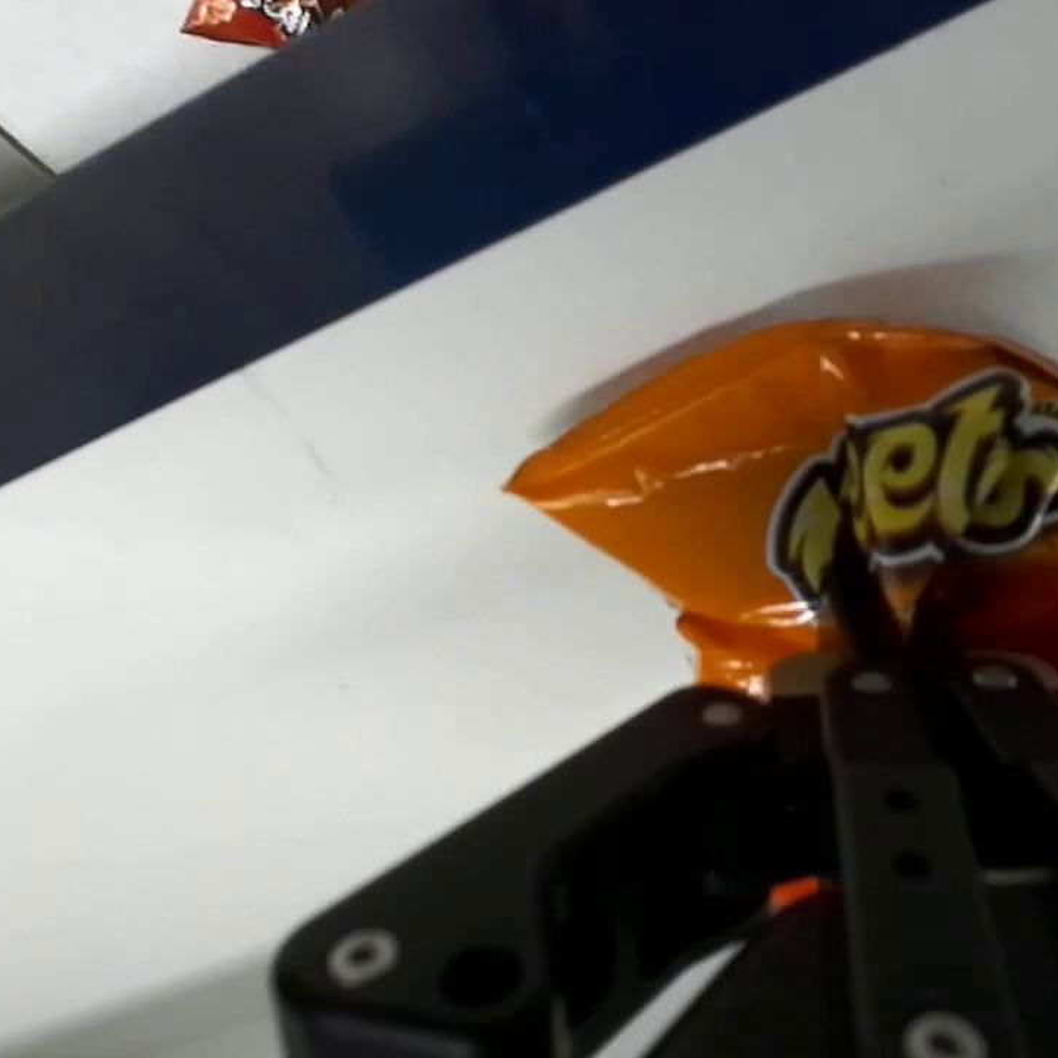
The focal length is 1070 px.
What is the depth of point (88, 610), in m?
0.189
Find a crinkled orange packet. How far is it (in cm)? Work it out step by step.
Position in the image: (919, 435)
Opposite edges: (835, 320), (914, 599)
Apparent span = √((914 − 835)² + (599 − 320)²) = 290 px
Physical span ≈ 4.0 cm
Distance = focal length × physical span ÷ apparent span = 1070 × 4.0 ÷ 290 = 14.8 cm
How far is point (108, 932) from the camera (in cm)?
32.7
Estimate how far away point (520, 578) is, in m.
0.209
